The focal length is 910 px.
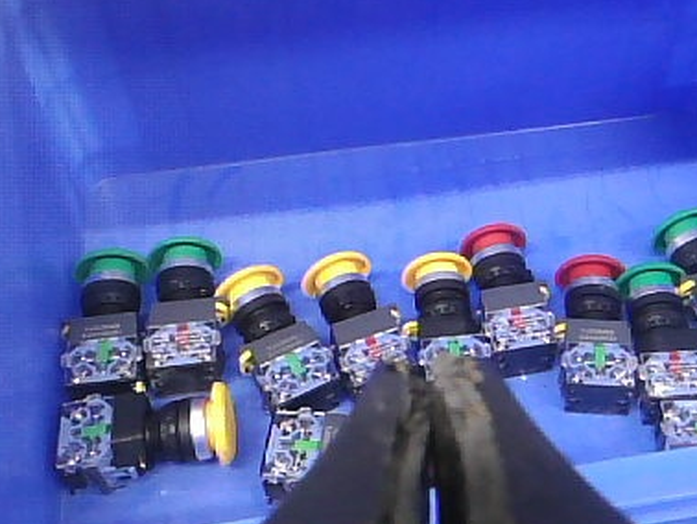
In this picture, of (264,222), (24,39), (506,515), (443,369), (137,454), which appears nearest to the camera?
(506,515)

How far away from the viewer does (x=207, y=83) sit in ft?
1.68

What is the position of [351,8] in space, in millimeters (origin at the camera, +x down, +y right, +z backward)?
(-136, 1, -482)

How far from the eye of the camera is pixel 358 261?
1.570 feet

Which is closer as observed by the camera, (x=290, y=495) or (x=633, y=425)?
(x=290, y=495)

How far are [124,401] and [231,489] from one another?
0.06 meters

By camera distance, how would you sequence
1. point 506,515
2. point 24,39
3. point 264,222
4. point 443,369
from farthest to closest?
point 264,222, point 24,39, point 443,369, point 506,515

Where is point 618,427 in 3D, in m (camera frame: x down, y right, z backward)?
(0.081, 0.132, -0.441)

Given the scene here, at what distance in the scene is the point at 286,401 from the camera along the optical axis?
428mm

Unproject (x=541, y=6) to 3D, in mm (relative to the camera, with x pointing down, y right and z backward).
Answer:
(-143, 108, -496)

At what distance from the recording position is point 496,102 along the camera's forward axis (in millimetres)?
549

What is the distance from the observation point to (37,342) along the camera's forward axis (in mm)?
427

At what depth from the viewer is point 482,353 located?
444 mm

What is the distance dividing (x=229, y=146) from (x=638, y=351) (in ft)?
0.87

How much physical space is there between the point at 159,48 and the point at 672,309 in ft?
0.98

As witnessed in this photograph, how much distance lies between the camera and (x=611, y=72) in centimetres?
54.2

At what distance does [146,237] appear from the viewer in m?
0.53

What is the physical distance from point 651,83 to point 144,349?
0.34 m

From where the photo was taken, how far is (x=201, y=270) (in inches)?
18.76

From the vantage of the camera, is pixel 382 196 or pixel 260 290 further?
pixel 382 196

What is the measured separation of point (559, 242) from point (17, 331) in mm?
287

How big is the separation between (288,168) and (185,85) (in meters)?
0.08

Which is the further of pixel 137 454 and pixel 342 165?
pixel 342 165
